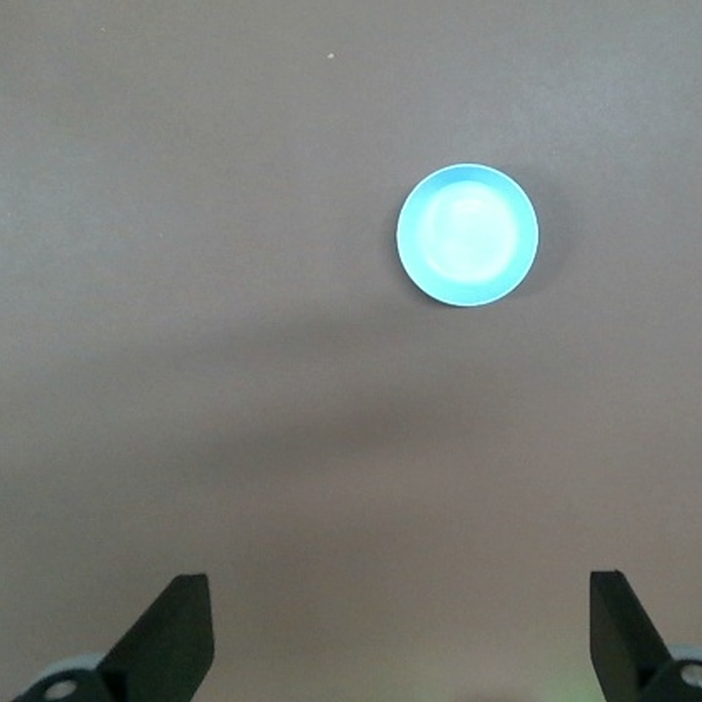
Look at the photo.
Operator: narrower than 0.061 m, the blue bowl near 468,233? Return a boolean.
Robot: false
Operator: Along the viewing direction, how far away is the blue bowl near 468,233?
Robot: ~58.4 cm
